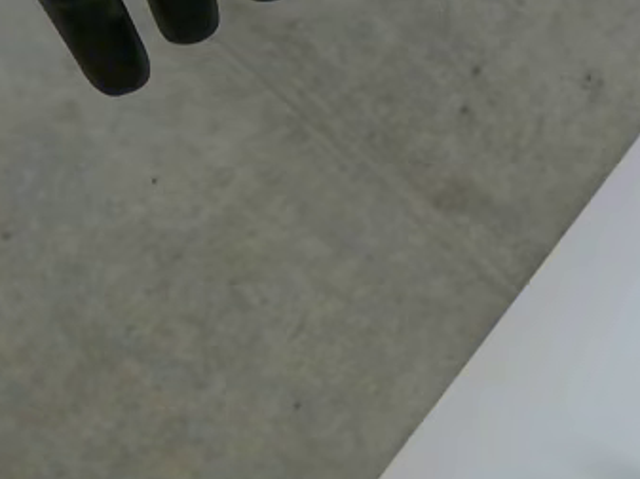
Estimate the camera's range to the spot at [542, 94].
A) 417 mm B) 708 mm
B
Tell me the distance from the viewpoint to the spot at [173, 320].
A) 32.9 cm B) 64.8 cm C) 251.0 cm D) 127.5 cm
B
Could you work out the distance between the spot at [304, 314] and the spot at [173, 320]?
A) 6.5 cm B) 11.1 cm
B
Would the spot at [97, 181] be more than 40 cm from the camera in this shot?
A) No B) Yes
B
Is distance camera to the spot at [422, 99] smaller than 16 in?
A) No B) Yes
A
